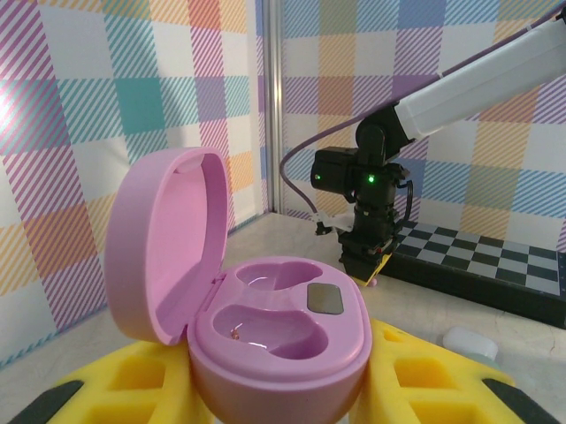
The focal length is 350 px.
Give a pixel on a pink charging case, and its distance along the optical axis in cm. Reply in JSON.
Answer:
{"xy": [281, 329], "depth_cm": 8.2}

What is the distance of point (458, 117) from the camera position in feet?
1.350

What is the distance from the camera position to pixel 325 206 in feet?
3.043

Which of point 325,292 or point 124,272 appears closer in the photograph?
point 124,272

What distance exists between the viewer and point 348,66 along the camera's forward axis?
0.781m

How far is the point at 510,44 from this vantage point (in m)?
0.361

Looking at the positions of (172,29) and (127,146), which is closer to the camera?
(127,146)

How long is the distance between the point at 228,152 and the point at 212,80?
0.523 ft

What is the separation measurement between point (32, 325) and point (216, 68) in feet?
1.836

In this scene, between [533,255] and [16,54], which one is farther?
[533,255]

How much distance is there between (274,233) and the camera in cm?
80.4

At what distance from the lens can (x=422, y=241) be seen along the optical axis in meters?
0.654

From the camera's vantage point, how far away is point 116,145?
554 millimetres

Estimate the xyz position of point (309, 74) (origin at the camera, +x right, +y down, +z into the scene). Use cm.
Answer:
(7.7, -33.4, 83.3)

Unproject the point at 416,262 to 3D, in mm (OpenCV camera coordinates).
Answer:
(235, 84, 584)

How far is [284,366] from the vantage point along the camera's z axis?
0.219ft

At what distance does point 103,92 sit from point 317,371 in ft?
1.874

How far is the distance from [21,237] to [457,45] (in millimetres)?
799
